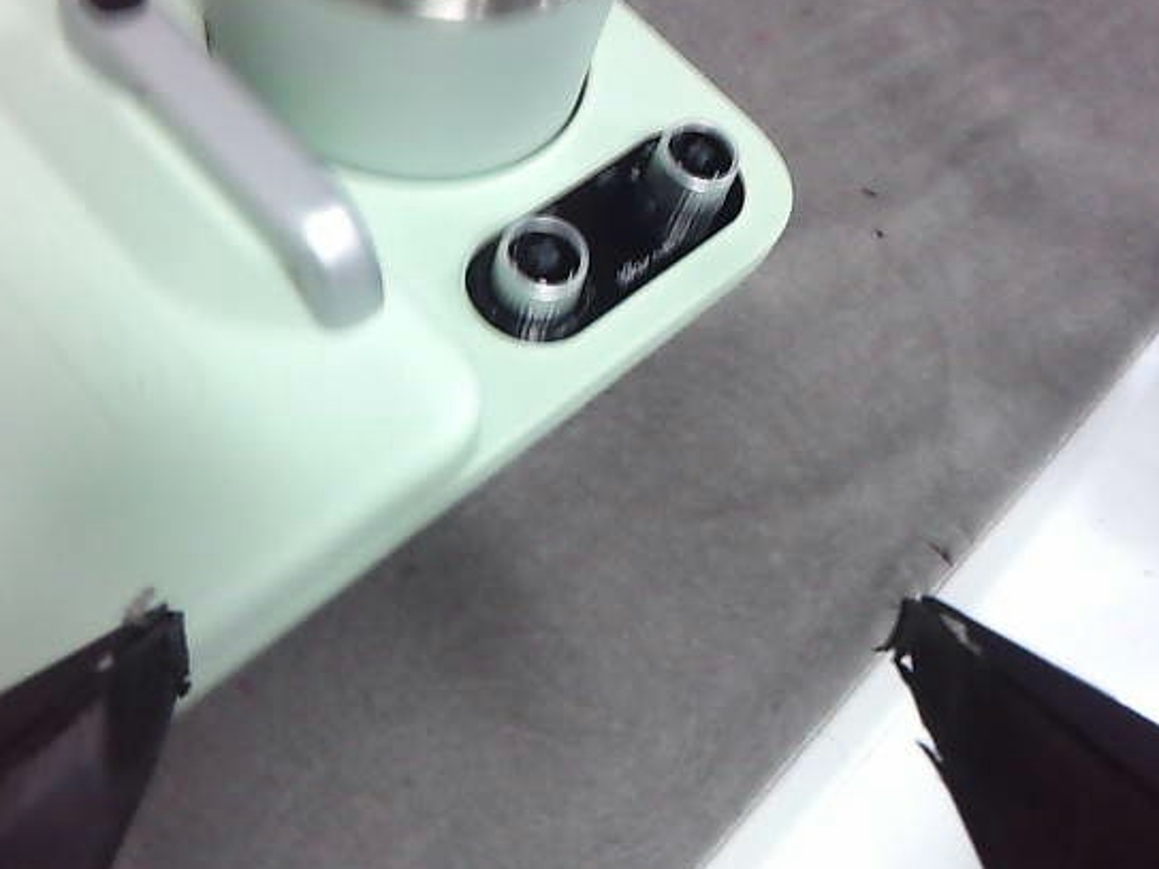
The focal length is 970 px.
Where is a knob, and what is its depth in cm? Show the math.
Position in the image: (692, 165)
Opposite edges: (657, 240), (713, 128)
Size in the image = √((713 − 657)² + (240 − 128)²) = 125 px
Actual size ≈ 5.1 cm
Distance = focal length × actual size ÷ size in the image = 970 × 5.1 ÷ 125 = 39.6 cm
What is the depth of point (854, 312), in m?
0.451
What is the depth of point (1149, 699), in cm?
39.9
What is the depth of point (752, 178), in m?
0.397
